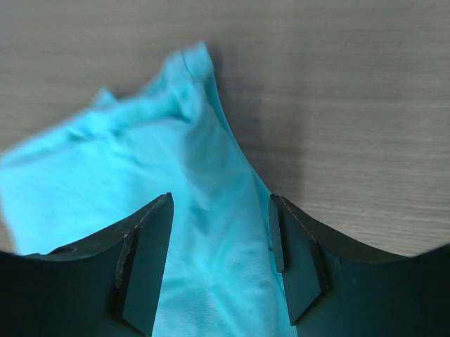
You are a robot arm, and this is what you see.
Question: What is the forward (approach-axis) distance from the jaw tips to the turquoise cloth near <88, 172>? No need to be exact.
Answer: Looks like 39 mm.

Question: Give me the side offset to the turquoise cloth near <88, 172>, measured from the fingertips. No need to be exact.
Answer: I'd say 94 mm to the left.

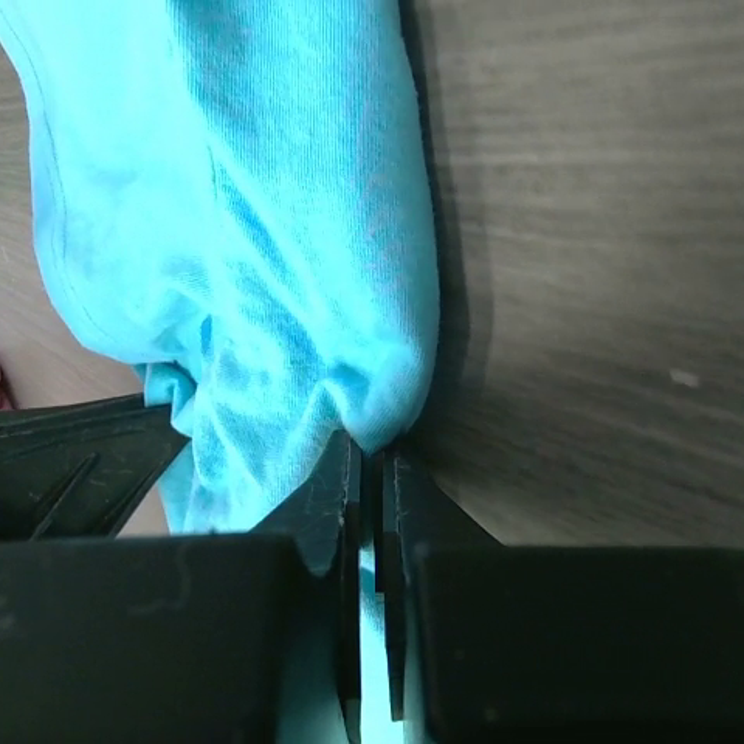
Question: What is the forward (approach-axis) distance from the jaw tips to the turquoise cloth near <234, 213>? No need to be exact.
Answer: Looks like 37 mm.

Question: Give me the side offset to the turquoise cloth near <234, 213>, measured from the fingertips. No need to be exact.
Answer: I'd say 34 mm to the left.

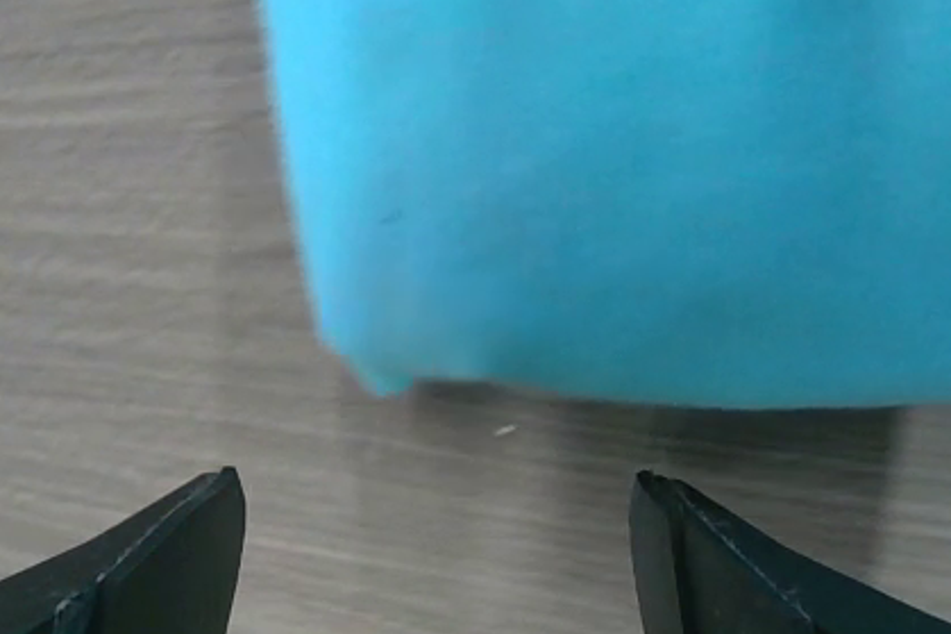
Question: What is the forward (approach-axis) distance from the jaw tips to the turquoise cloth near <654, 123>? No need to be exact.
Answer: Looks like 17 mm.

Question: Give me the side offset to the turquoise cloth near <654, 123>, measured from the fingertips. No need to be exact.
Answer: I'd say 29 mm to the right.

